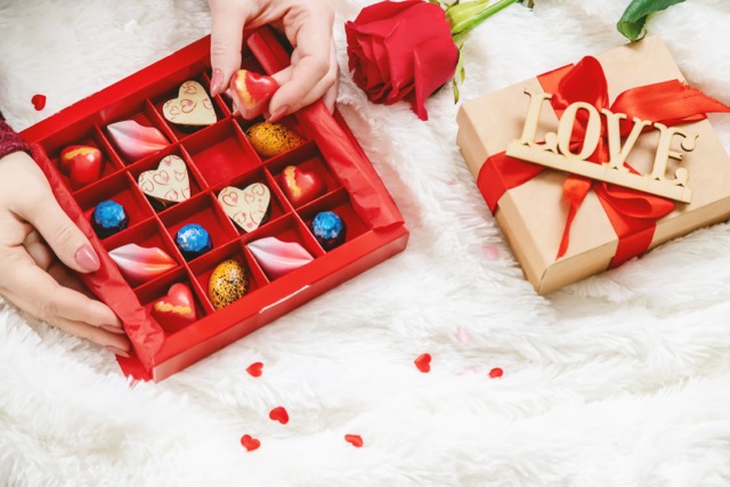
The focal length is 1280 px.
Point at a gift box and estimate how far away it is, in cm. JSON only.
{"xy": [207, 205], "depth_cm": 79.5}
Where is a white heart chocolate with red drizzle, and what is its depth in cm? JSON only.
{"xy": [191, 106], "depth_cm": 79.4}
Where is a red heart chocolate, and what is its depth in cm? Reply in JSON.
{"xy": [175, 308], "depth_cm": 75.9}
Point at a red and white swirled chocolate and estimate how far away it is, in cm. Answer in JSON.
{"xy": [142, 262], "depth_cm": 76.1}
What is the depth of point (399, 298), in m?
0.797
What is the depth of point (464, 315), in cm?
79.3
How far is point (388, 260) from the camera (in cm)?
80.8
